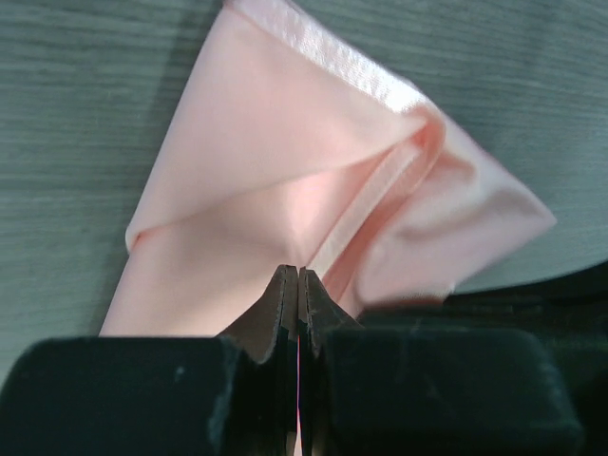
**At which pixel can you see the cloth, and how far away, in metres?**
(x=285, y=180), 0.140 metres

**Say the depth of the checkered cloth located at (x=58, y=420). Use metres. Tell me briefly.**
I don't see the checkered cloth anywhere in the frame.

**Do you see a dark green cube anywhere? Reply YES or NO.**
NO

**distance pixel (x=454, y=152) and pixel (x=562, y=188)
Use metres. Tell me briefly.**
The segment joining pixel (x=454, y=152) and pixel (x=562, y=188) has a length of 0.113 metres.

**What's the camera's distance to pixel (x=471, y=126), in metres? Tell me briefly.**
Pixel (x=471, y=126) has a depth from the camera of 0.172 metres.

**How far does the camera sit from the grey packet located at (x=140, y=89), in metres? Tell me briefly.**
I don't see a grey packet.

